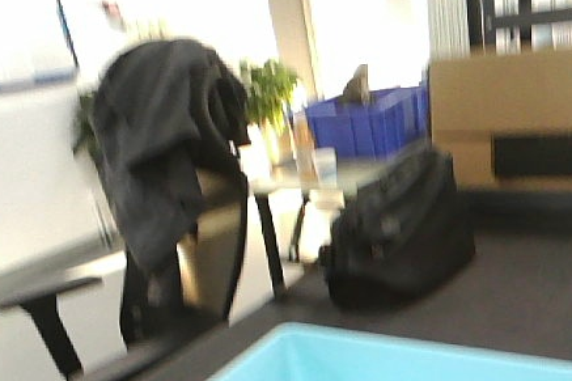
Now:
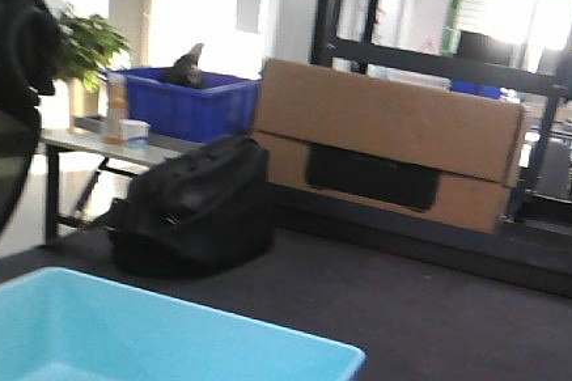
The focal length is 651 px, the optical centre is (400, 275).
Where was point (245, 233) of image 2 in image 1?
[447, 248]
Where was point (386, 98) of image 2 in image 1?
[567, 70]
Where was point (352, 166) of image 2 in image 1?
[542, 152]
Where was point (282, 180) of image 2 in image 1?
[470, 182]
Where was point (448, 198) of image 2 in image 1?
out of view
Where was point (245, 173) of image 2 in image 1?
[436, 188]
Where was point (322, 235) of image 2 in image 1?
[524, 230]
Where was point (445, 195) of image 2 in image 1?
out of view
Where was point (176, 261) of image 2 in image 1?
[388, 291]
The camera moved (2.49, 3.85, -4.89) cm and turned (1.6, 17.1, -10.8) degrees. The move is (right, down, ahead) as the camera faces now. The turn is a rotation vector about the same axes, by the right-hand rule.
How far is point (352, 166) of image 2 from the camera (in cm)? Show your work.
In image 1: (542, 152)
Lens distortion: small
With the camera's turn undone = (542, 152) rotated by (-1.6, -17.1, 10.8) degrees = (365, 183)
Parallax in y = 183 - 166 = 17 px
Pixels from centre = 183 - 275 = -92 px
Depth = (focal length × move down - pixels from centre × move ahead) / parallax = (651 × 3.85 - (-92) × (-4.89)) / 17 = (2506.35 - 449.88) / 17 = 2056.47 / 17 = 121.0 cm
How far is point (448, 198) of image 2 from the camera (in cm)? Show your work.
In image 1: out of view, so can't triangulate
Depth ≈ 118.4 cm
